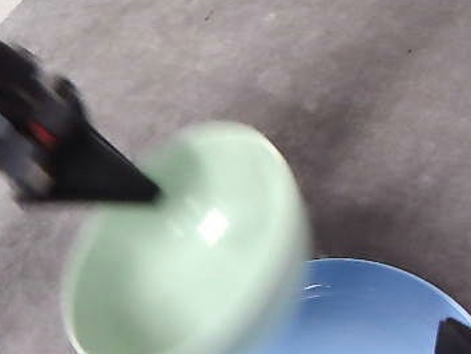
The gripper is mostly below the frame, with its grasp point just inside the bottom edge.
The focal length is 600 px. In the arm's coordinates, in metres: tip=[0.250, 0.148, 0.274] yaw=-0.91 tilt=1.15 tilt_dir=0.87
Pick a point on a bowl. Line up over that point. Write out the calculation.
Bowl: pixel (185, 257)
Going straight down, the gripper lands: below the image
Gap right in the image ≈ -0.091 m
Gap up in the image ≈ 0.149 m
Image right, in the arm's axes = (cos(yaw), sin(yaw)) = (cos(-0.91), sin(-0.91)) = (0.614, -0.790)
Image up, in the arm's axes = (-sin(yaw), cos(yaw)) = (0.790, 0.614)
Move = gap right · image right + gap up · image up = -0.091 · (0.614, -0.790) + 0.149 · (0.790, 0.614) = (0.062, 0.163) m
Goal = tip + move = (0.250, 0.148) + (0.062, 0.163) = (0.312, 0.311) m
Distance to move = √(0.062² + 0.163²) = 0.174 m
Already lined up (within 0.02 m)? 0.174 ≥ 0.02, so no
